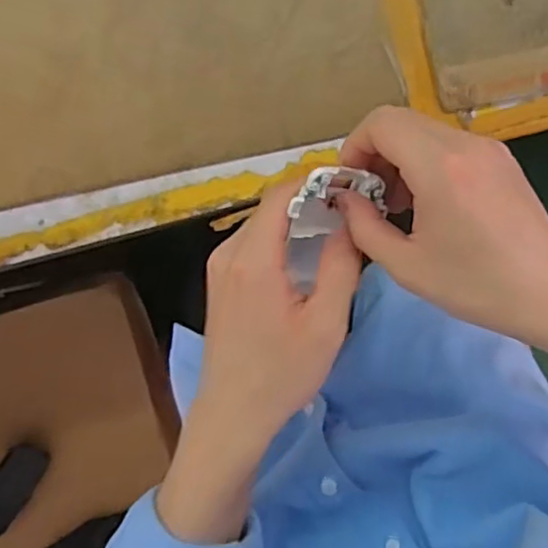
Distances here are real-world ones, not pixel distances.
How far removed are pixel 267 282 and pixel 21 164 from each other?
228 millimetres

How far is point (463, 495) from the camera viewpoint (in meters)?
0.42

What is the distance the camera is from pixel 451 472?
0.42 metres

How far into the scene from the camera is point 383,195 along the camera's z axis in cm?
32.6

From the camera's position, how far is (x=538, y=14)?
40.2 centimetres

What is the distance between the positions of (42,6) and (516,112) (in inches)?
13.14

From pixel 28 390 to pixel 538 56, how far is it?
73.2 cm

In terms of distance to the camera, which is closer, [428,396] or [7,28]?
[7,28]

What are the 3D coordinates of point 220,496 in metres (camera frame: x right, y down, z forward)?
(-0.023, 0.109, 0.348)

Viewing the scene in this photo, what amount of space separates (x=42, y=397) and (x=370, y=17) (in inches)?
26.10

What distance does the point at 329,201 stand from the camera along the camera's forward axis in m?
0.34

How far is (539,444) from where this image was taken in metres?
0.47

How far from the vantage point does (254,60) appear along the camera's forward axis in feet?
1.39

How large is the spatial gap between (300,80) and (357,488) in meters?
0.28

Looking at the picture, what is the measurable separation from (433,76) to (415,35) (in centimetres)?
3.2

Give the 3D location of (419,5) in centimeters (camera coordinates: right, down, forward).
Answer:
(10.1, -18.7, 40.8)

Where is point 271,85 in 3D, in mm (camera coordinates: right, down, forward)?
(-1, -131, 429)

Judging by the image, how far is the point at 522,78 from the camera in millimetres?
410

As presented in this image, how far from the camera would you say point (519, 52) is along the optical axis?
1.334 feet
